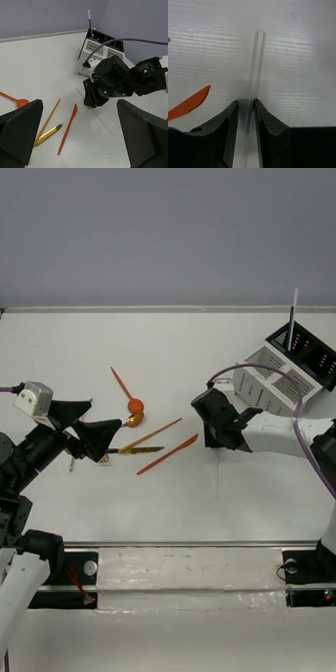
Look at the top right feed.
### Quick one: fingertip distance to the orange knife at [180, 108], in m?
0.073 m

